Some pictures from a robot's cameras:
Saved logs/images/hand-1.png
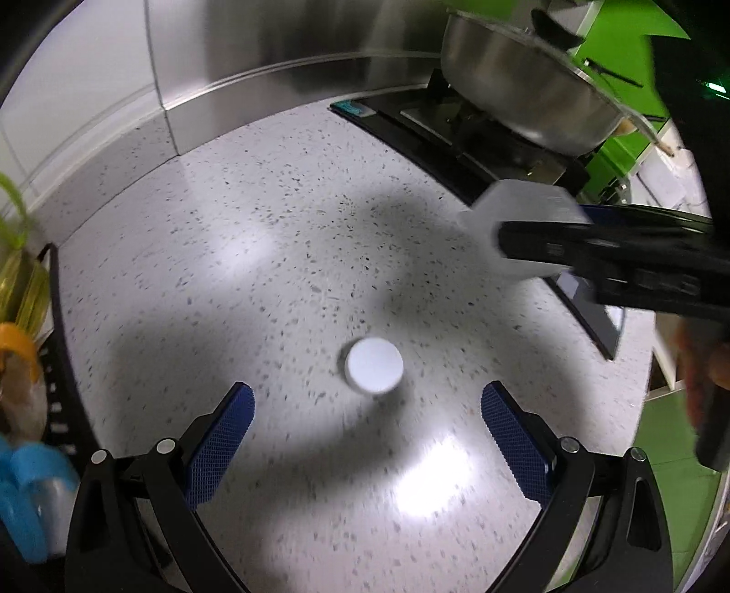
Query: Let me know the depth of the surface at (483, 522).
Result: 130 mm.
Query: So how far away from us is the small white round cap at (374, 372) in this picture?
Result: 150 mm.
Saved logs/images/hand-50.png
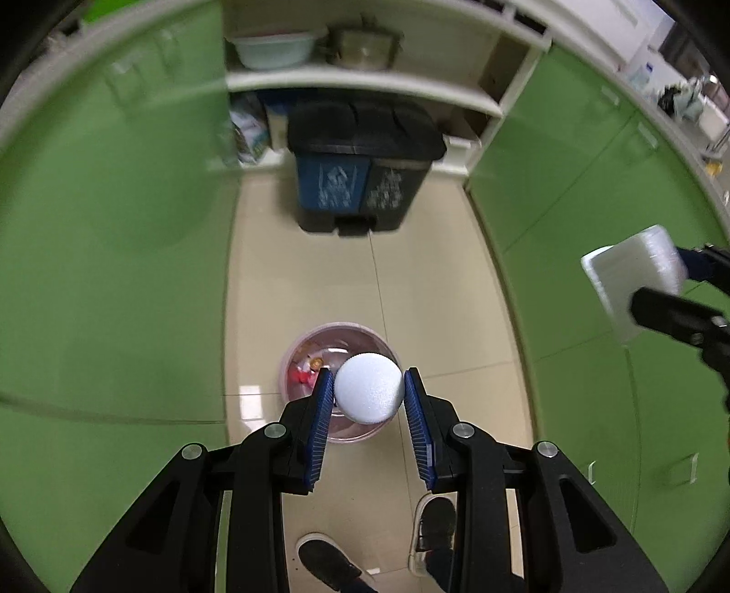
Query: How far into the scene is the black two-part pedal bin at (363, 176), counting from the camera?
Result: 673 mm.
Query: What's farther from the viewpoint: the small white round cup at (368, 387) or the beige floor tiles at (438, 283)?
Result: The beige floor tiles.
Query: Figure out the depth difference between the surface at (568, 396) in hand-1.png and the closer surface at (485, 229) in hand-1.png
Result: 36 mm.
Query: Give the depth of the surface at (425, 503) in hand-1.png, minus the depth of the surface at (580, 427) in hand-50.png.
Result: -434 mm.
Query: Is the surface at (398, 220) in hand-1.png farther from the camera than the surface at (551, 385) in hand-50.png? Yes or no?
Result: No.
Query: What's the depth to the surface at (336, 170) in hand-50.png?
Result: 641 mm.
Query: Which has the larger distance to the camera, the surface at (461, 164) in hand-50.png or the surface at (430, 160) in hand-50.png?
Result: The surface at (461, 164) in hand-50.png.
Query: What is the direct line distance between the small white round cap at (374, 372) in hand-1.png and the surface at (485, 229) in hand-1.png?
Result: 99 mm.
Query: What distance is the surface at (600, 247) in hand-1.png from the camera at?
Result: 68 mm.
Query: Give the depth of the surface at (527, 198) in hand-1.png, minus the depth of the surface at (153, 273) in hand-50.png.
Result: -193 mm.
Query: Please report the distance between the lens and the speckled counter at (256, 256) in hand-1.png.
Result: 180 mm.
